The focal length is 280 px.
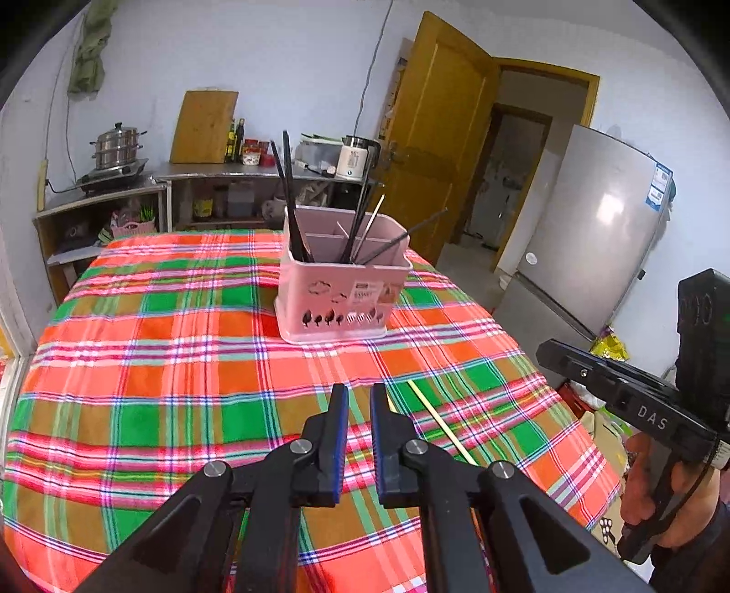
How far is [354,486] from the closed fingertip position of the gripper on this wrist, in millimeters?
136

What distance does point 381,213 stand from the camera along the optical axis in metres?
1.678

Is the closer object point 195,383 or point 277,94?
point 195,383

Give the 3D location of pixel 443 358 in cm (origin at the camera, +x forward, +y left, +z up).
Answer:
(37.7, -11.4, -5.5)

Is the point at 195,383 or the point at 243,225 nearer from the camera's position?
the point at 195,383

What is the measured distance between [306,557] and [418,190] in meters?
1.915

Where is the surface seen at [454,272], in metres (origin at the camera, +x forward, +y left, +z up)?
(2.624, -0.905, 0.461)

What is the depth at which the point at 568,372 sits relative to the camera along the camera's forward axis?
14.7 centimetres

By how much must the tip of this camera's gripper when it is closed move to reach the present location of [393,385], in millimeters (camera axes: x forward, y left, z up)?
(188, -37, -42)

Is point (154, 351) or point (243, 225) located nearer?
point (154, 351)

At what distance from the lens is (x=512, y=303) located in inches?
45.25

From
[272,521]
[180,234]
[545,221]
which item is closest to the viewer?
[272,521]

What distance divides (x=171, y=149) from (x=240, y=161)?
1.415 ft

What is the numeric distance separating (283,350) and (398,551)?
245 millimetres

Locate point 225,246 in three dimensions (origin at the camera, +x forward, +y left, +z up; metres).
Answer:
(0.498, 0.270, 0.144)

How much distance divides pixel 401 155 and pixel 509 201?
9.694 feet

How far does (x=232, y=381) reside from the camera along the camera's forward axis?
26.3 centimetres

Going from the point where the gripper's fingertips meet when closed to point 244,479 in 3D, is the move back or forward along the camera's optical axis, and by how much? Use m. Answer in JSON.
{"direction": "back", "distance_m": 0.066}

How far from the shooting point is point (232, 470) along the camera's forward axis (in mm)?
66

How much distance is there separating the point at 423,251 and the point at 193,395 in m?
2.085

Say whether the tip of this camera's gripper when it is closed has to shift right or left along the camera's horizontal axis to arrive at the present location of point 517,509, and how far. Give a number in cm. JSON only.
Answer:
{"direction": "right", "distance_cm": 3.7}

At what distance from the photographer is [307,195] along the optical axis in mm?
1536

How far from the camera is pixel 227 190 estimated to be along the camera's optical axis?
1.321 m

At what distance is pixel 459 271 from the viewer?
105.47 inches

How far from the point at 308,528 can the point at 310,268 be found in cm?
24.0

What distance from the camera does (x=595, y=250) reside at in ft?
2.574

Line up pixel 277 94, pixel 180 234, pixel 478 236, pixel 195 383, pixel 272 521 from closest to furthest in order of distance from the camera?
pixel 272 521, pixel 195 383, pixel 180 234, pixel 277 94, pixel 478 236
